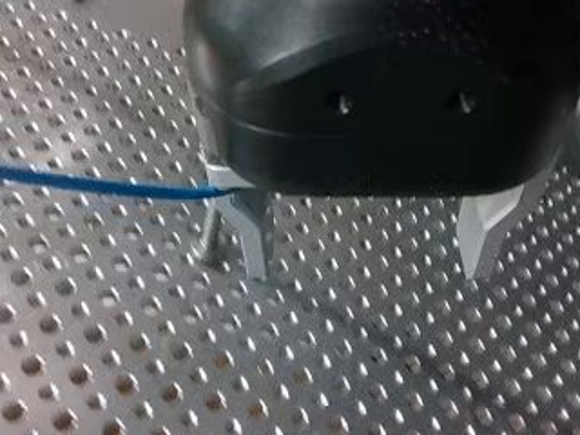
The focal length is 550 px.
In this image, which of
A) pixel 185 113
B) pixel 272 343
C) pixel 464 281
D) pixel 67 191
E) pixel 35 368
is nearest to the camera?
pixel 35 368

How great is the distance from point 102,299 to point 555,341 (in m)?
0.258

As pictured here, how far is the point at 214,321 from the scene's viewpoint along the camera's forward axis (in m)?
0.278

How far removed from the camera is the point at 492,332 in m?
0.316

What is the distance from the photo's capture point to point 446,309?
1.046 ft

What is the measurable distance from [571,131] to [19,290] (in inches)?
16.69

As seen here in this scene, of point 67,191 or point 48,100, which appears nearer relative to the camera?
point 67,191

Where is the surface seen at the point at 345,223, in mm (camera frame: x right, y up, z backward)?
(34, -4, -334)

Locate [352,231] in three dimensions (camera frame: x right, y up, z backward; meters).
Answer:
(0.038, -0.008, -0.334)

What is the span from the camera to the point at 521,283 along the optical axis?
13.44 inches

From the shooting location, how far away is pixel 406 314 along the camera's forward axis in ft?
1.007

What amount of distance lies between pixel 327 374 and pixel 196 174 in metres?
0.139

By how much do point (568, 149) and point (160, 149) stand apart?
0.320m

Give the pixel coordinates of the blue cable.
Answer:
(73,183)

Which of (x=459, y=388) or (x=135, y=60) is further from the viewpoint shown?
(x=135, y=60)

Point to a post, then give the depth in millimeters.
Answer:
(209, 238), 288 millimeters

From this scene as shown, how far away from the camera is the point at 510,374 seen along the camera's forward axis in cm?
30.1

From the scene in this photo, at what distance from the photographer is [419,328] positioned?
0.304 metres

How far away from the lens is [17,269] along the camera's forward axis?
27.1cm
